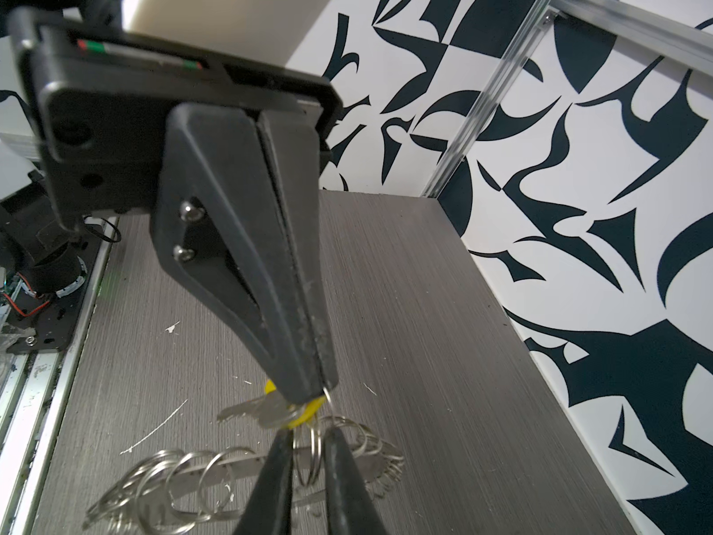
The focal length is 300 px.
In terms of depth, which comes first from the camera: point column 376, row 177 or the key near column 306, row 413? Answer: the key near column 306, row 413
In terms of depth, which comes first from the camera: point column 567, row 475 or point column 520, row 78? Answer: point column 567, row 475
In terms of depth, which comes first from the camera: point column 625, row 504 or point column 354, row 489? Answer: point column 354, row 489
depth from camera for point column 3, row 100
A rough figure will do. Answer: 43 cm
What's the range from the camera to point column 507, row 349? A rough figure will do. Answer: 59 cm
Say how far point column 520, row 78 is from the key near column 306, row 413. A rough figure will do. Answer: 79 cm
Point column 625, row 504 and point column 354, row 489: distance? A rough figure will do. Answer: 65 cm
